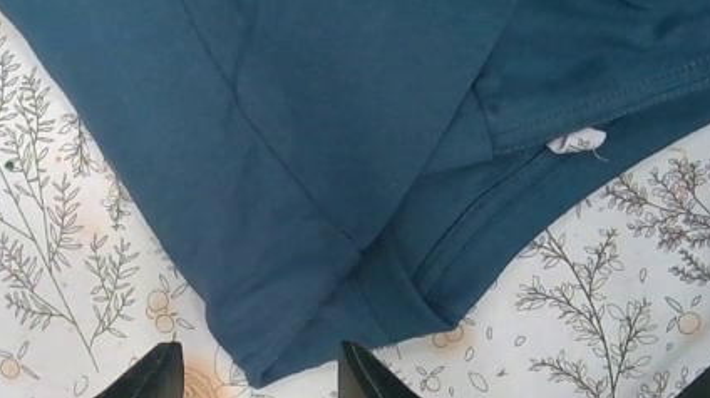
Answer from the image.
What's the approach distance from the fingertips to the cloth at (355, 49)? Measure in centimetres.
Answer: 13.9 centimetres or so.
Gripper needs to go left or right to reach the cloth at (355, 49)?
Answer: I'd say right.
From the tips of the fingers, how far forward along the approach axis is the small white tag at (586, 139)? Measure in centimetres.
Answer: 11.4 centimetres.
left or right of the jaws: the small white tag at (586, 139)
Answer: I'm going with right.
